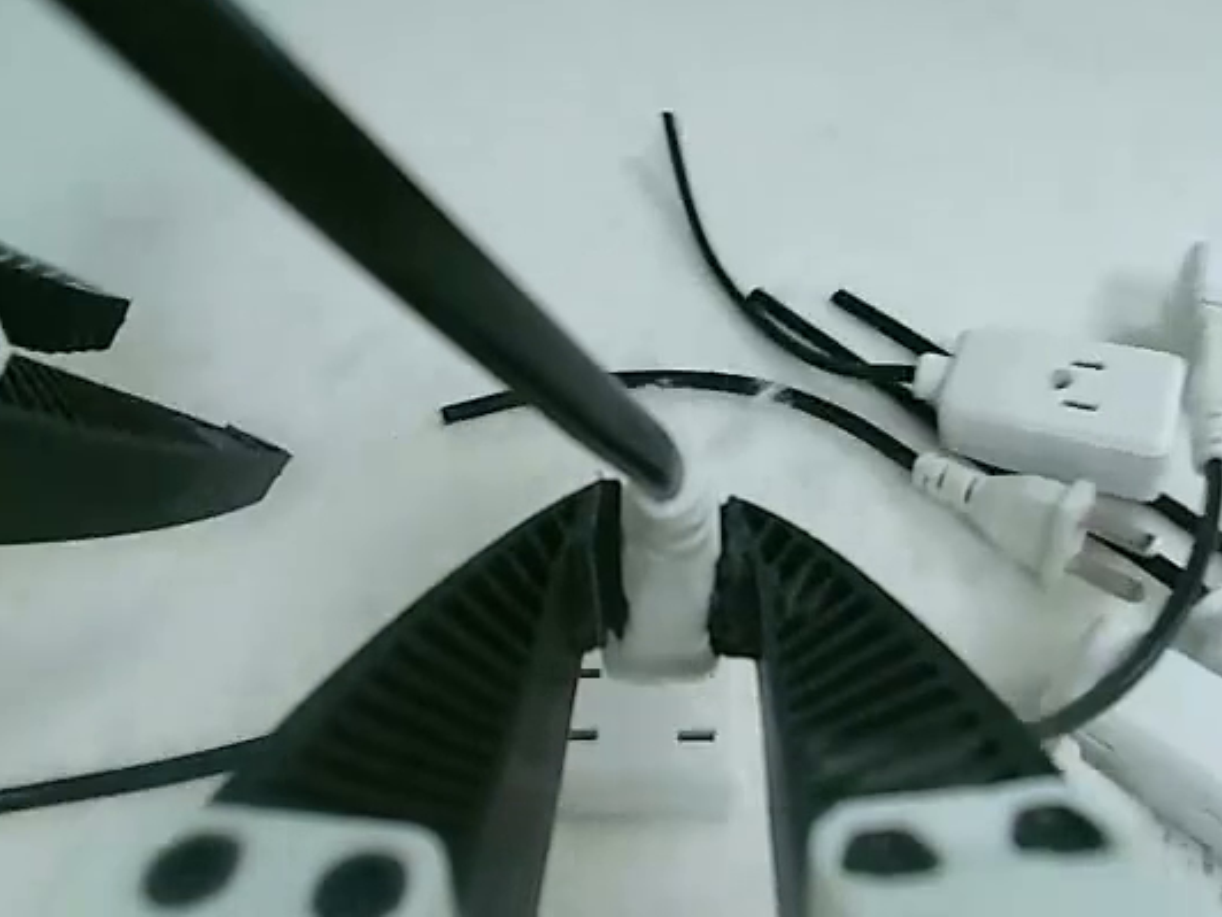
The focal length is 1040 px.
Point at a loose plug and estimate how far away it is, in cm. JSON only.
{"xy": [1018, 511], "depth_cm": 22.5}
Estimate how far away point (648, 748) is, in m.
0.215
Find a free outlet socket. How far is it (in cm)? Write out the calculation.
Location: (1060, 401)
Opposite edges: (915, 386), (1175, 431)
Apparent span = √((1175 - 915)² + (431 - 386)²) = 264 px
Actual span ≈ 5.6 cm
Depth = focal length · actual span / apparent span = 1040 · 5.6 / 264 = 22.1 cm
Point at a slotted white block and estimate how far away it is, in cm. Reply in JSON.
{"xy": [648, 752], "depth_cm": 21.4}
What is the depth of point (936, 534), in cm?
23.9
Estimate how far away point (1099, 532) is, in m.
0.221
